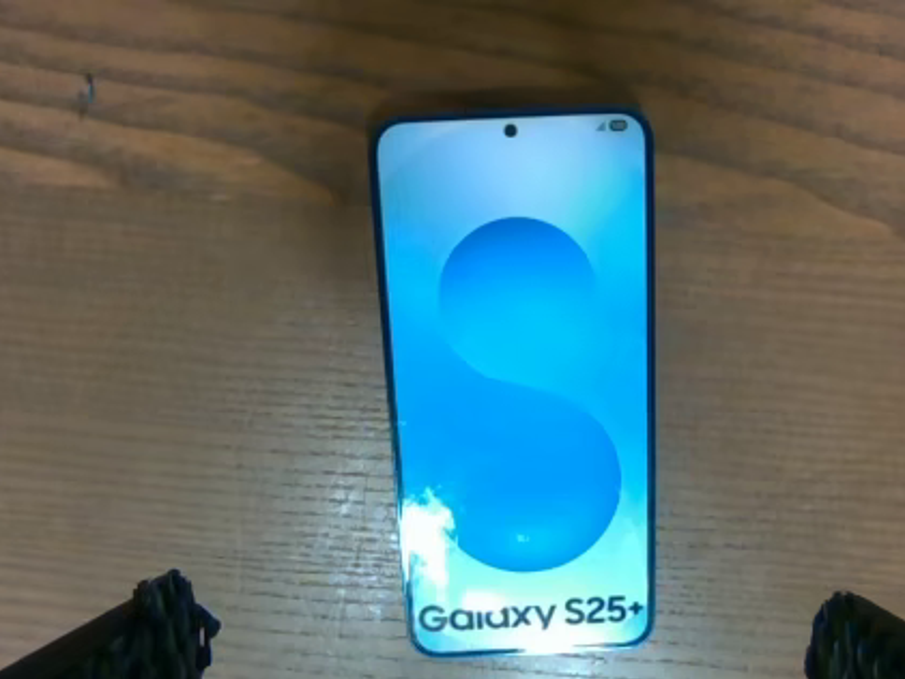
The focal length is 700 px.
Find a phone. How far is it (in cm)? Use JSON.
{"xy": [512, 192], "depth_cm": 18.6}
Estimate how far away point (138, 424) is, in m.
0.20
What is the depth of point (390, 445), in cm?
20.8
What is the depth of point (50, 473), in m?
0.21
